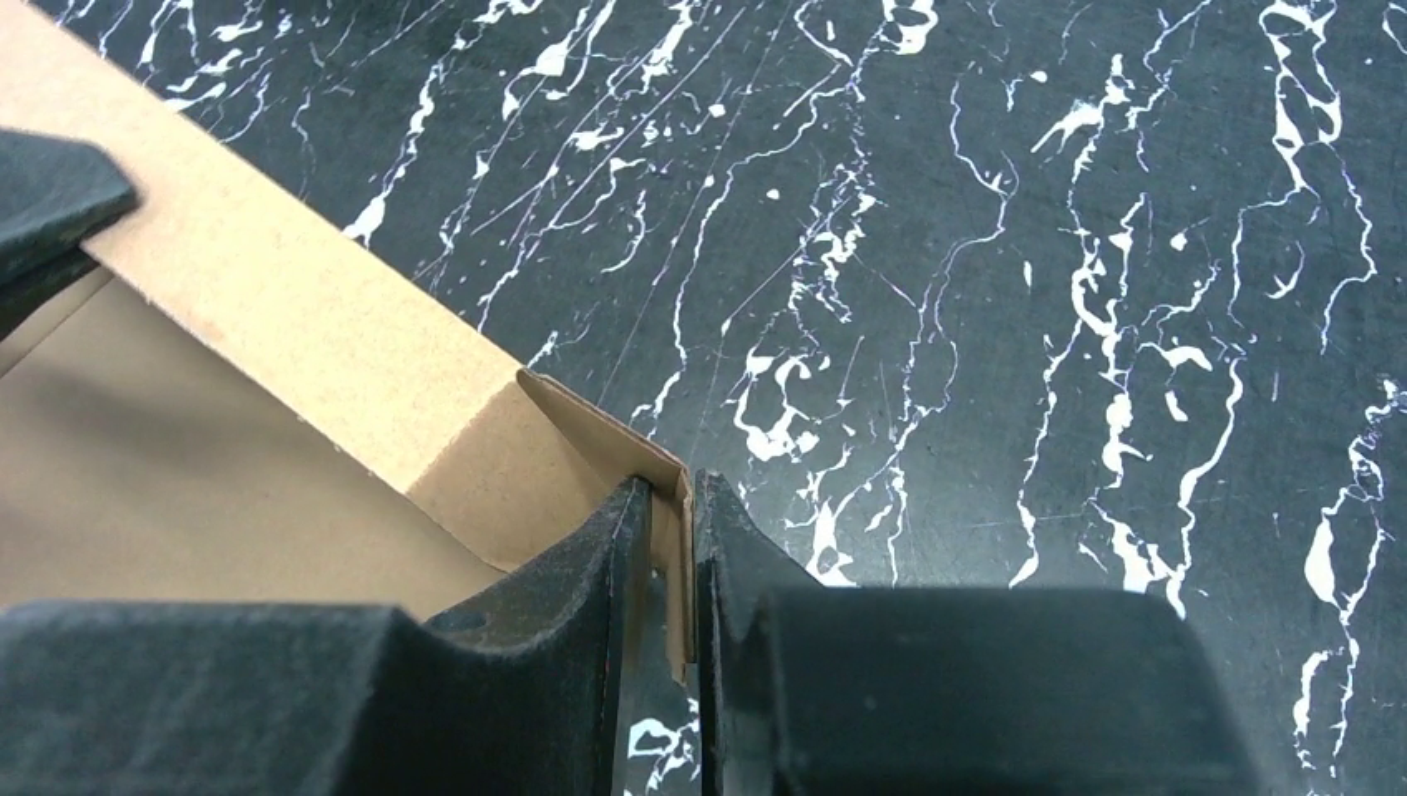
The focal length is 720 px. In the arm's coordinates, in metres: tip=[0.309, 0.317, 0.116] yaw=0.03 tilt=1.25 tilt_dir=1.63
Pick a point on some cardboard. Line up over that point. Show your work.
Cardboard: pixel (477, 438)
Where the gripper would land: (666, 490)
Gap right in the image: about -0.030 m
Gap up in the image: about 0.004 m
Image right, in the arm's axes = (cos(yaw), sin(yaw)) = (cos(0.03), sin(0.03)) = (1.000, 0.030)
Image up, in the arm's axes = (-sin(yaw), cos(yaw)) = (-0.030, 1.000)
Move = gap right * image right + gap up * image up = -0.030 * (1.000, 0.030) + 0.004 * (-0.030, 1.000) = (-0.030, 0.003) m
Goal = tip + move = (0.309, 0.317) + (-0.030, 0.003) = (0.279, 0.320) m
Length of the move = sqrt((-0.030)^2 + 0.003^2) = 0.030 m
Lined up before moving (within 0.02 m)? 0.030 >= 0.02, so no
